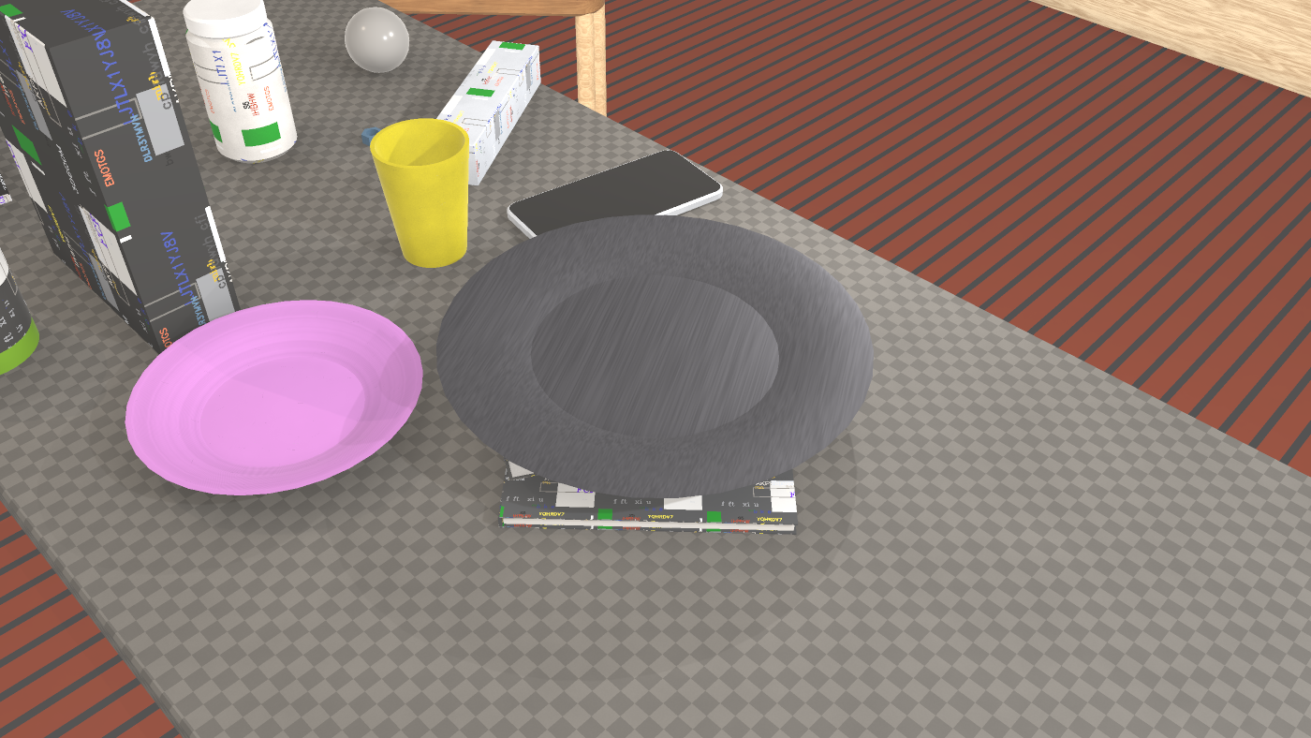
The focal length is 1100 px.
Q: Looking at this photo, what's the depth of the cup located at (425, 189)?
[A] 19 centimeters
[B] 75 centimeters
[C] 148 centimeters
[D] 38 centimeters
A: [B]
Q: What's the range from the camera to the spot at (290, 341)?
[A] 72 centimeters
[B] 119 centimeters
A: [A]
Q: In this picture, how far from the camera is the ball located at (376, 39)?
[A] 13 centimeters
[B] 26 centimeters
[C] 50 centimeters
[D] 99 centimeters
A: [D]
Q: Distance of the plate located at (655, 356) from the lens?
[A] 136 centimeters
[B] 269 centimeters
[C] 69 centimeters
A: [C]
Q: From the camera, how far is the box located at (111, 162)?
[A] 63 centimeters
[B] 121 centimeters
[C] 33 centimeters
A: [A]
Q: Of the spot at (0, 140) and the spot at (815, 35), is the latter farther from the camera?
[A] Yes
[B] No
A: [A]
Q: Work out how far the spot at (429, 57) is from the camera's viewpoint.
[A] 59 centimeters
[B] 105 centimeters
A: [B]
